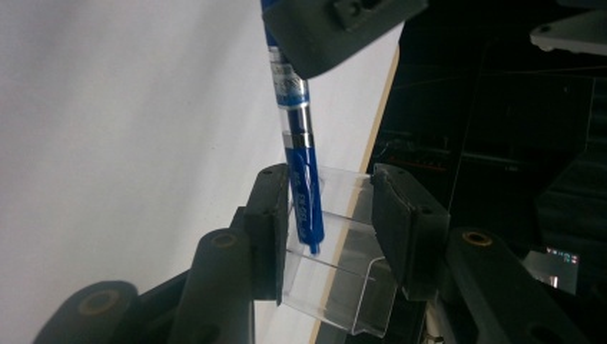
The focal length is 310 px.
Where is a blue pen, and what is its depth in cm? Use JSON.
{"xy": [289, 85], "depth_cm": 10.1}
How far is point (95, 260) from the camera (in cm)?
14.1
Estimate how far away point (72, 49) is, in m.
0.12
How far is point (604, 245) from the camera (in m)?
2.14
